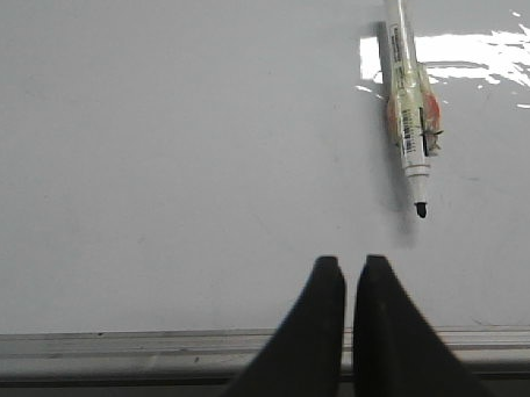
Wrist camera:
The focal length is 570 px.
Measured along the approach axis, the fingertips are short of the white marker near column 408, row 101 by 7.6 inches.
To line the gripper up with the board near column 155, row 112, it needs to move 4.2 inches left.
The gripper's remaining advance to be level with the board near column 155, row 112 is 8.4 inches.
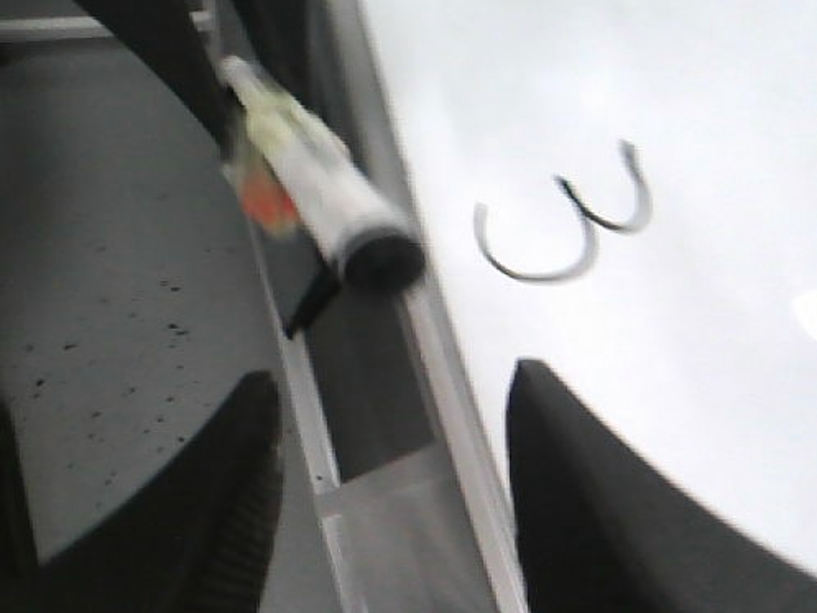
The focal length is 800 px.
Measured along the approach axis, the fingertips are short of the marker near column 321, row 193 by 1.6 inches.
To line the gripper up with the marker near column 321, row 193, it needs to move 0.6 inches left.
